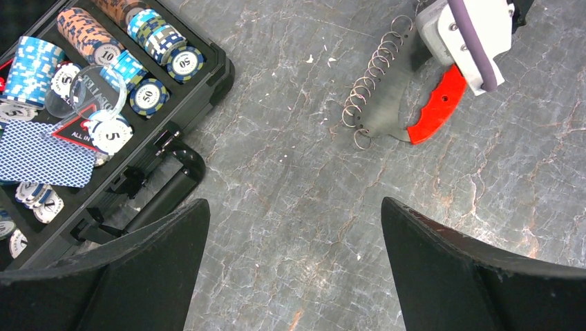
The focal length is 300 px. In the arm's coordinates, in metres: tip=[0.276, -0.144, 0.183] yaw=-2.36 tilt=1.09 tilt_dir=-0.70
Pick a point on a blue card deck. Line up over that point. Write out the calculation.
Blue card deck: at (45, 155)
Going straight down, the gripper lands at: (323, 216)
Error right in the picture ≈ -0.277 m
Error up in the picture ≈ 0.061 m
Picture right, in the arm's axes = (cos(yaw), sin(yaw)) = (cos(-2.36), sin(-2.36)) = (-0.710, -0.704)
Picture up, in the arm's axes = (-sin(yaw), cos(yaw)) = (0.704, -0.710)
Move = error right × picture right + error up × picture up = -0.277 × (-0.710, -0.704) + 0.061 × (0.704, -0.710) = (0.240, 0.152) m
New position = tip + move = (0.276, -0.144) + (0.240, 0.152) = (0.516, 0.008) m
Distance to move = √(0.240² + 0.152²) = 0.284 m
Lined up to begin with (within 0.02 m)? 0.284 ≥ 0.02, so no
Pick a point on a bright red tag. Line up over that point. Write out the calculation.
Bright red tag: at (437, 104)
Going straight down, the gripper lands at: (323, 216)
Error right in the picture ≈ 0.123 m
Error up in the picture ≈ 0.115 m
Picture right, in the arm's axes = (cos(yaw), sin(yaw)) = (cos(-2.36), sin(-2.36)) = (-0.710, -0.704)
Picture up, in the arm's axes = (-sin(yaw), cos(yaw)) = (0.704, -0.710)
Move = error right × picture right + error up × picture up = 0.123 × (-0.710, -0.704) + 0.115 × (0.704, -0.710) = (-0.006, -0.168) m
New position = tip + move = (0.276, -0.144) + (-0.006, -0.168) = (0.270, -0.312) m
Distance to move = √((-0.006)² + (-0.168)²) = 0.168 m
Lined up to begin with (within 0.02 m)? 0.168 ≥ 0.02, so no
